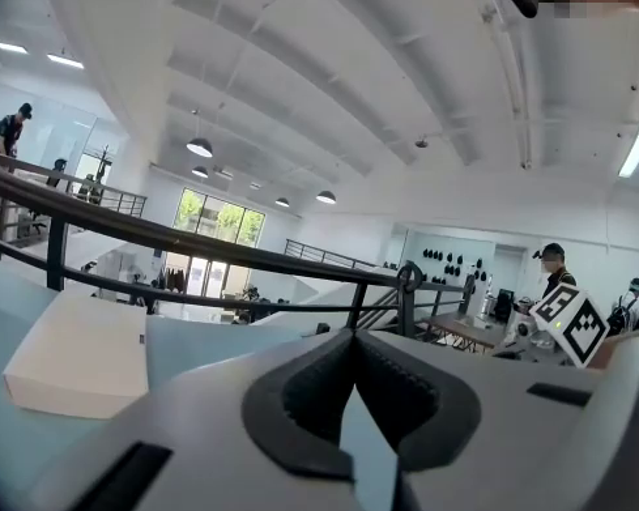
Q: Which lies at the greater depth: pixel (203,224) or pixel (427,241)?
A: pixel (203,224)
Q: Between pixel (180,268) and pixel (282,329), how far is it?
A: 7.81 m
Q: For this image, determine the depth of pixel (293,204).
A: 6.80 m
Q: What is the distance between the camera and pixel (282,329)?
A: 0.80 m
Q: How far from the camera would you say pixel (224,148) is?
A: 5.73 m
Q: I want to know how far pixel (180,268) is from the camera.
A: 6.79 m
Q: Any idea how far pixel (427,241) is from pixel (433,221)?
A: 1.51 m
